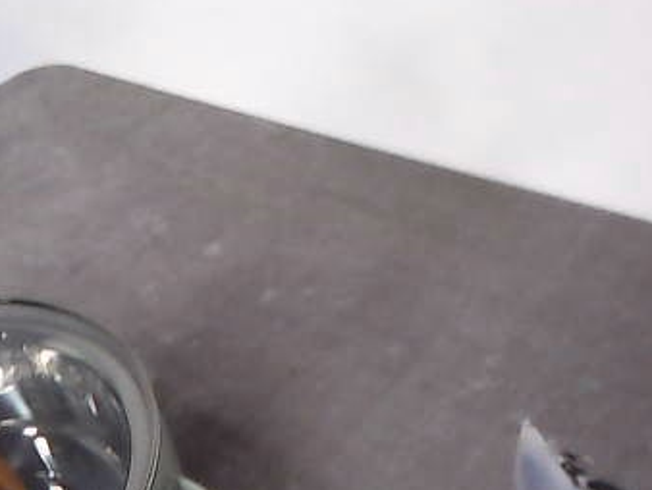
the lid at (18, 382) left/right from fingers - Left by 12.0 centimetres
the lid at (18, 382) distance to camera - 51.3 centimetres
